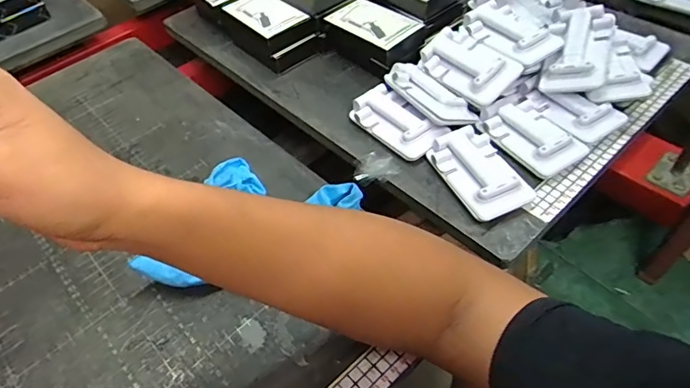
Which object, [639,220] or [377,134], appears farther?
[639,220]

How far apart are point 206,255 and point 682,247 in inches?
53.44

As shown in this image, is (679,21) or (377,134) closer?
(377,134)

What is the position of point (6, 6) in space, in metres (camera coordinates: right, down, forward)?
(-0.520, -0.289, 0.742)

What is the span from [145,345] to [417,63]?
0.417m

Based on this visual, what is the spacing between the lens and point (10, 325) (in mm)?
433

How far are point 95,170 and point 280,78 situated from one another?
0.428 meters

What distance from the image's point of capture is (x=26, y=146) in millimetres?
206

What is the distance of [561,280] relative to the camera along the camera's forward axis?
1.295 meters

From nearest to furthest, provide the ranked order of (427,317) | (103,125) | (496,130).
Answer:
1. (427,317)
2. (496,130)
3. (103,125)

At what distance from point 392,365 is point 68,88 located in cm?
58.6

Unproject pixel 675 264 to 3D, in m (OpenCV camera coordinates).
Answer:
(0.864, 0.186, 1.261)

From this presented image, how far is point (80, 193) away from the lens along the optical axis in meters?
0.220

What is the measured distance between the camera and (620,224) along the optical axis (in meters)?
1.329

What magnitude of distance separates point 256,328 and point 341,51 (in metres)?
0.380

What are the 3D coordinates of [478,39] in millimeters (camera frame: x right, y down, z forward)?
(155, -179, 559)

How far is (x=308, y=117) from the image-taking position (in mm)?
579

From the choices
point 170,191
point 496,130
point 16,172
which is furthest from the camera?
point 496,130

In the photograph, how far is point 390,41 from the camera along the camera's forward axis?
57.5 centimetres

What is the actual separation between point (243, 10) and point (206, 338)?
439 millimetres

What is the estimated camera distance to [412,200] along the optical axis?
49.3cm

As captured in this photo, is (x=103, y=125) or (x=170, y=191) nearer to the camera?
(x=170, y=191)

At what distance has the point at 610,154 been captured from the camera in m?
0.507
